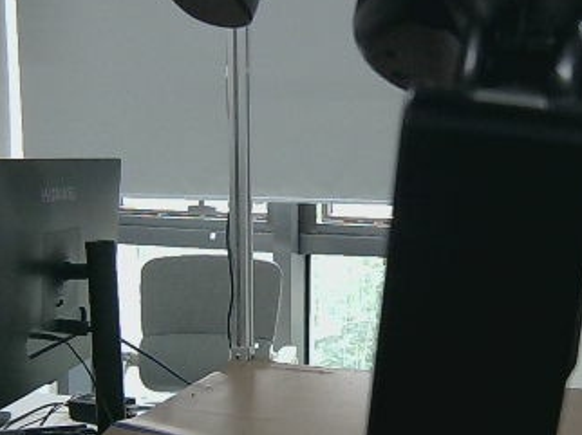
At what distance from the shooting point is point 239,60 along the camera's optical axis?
1.414m

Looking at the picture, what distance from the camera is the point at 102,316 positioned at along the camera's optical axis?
1.214 m

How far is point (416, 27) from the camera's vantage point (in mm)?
166

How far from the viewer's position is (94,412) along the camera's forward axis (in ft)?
4.328

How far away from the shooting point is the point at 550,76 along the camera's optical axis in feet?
0.490

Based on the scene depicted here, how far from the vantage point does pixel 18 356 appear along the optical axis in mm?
1125

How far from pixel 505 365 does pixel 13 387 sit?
3.548 ft

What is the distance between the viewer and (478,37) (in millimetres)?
154

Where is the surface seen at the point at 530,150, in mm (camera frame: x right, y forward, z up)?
(35, 121, 10)

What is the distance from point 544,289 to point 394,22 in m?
0.069

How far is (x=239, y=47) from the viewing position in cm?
141.5

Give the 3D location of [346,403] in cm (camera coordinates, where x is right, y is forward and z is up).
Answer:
(7.8, 118.6, -26.7)

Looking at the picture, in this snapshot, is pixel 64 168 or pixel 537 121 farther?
pixel 64 168

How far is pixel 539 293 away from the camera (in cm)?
12.2

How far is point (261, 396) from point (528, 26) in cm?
111.9

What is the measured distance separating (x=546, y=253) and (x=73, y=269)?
1.200 metres

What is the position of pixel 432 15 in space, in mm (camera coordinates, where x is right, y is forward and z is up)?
(27, 162, 38)

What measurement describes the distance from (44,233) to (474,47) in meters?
1.095

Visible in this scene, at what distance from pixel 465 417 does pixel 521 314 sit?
19 mm
